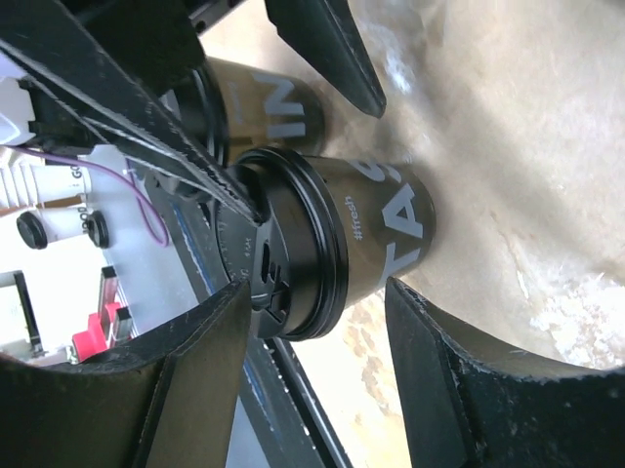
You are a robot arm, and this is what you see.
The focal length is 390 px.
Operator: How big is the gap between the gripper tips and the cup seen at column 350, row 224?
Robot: Around 29 millimetres to the cup seen at column 350, row 224.
